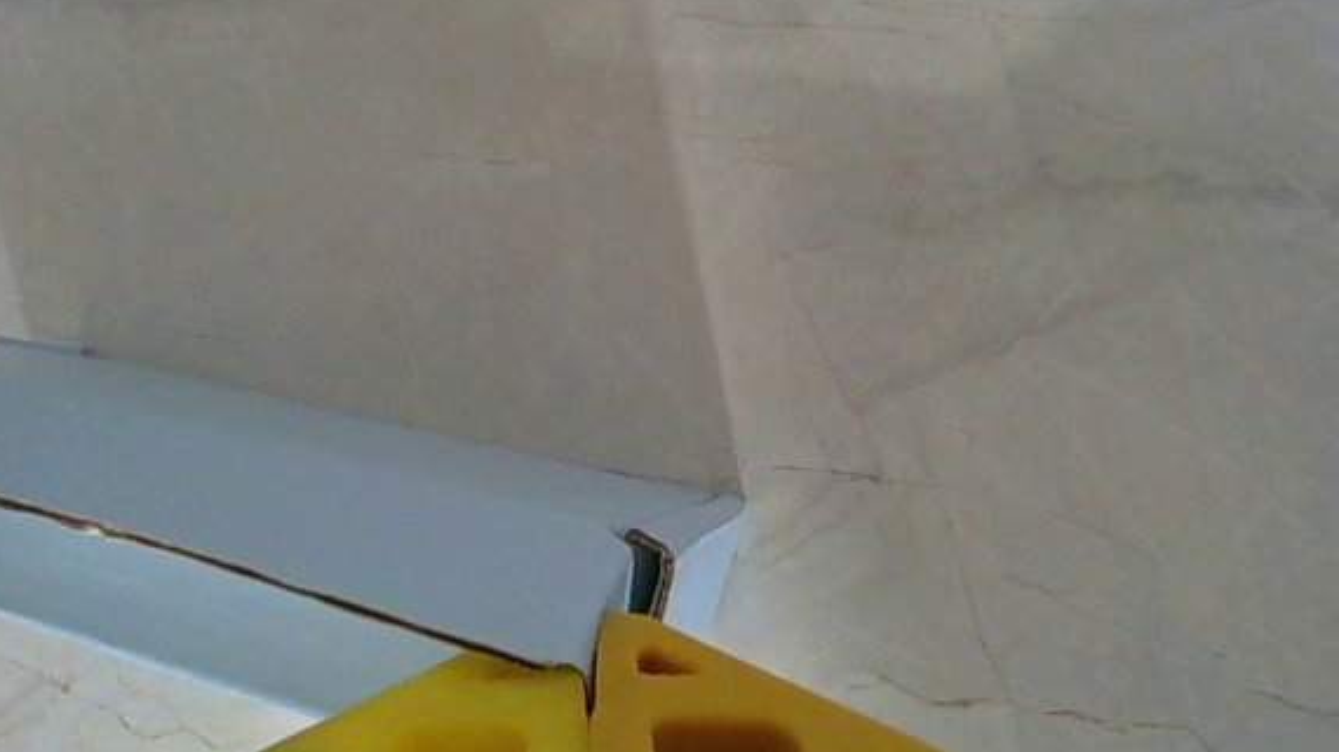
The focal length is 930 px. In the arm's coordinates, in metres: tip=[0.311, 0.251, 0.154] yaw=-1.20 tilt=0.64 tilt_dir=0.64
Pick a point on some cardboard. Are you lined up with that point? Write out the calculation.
Cardboard: pixel (313, 532)
Going straight down, the gripper lands at: (701, 551)
Offset right in the picture ~ -0.032 m
Offset up in the picture ~ 0.015 m
Picture right, in the arm's axes = (cos(yaw), sin(yaw)) = (cos(-1.20), sin(-1.20)) = (0.362, -0.932)
Picture up, in the arm's axes = (-sin(yaw), cos(yaw)) = (0.932, 0.362)
Move = offset right * picture right + offset up * picture up = -0.032 * (0.362, -0.932) + 0.015 * (0.932, 0.362) = (0.002, 0.035) m
New position = tip + move = (0.311, 0.251) + (0.002, 0.035) = (0.313, 0.286) m
Length of the move = sqrt(0.002**2 + 0.035**2) = 0.035 m
Lined up (within 0.02 m)? 0.035 >= 0.02, so no
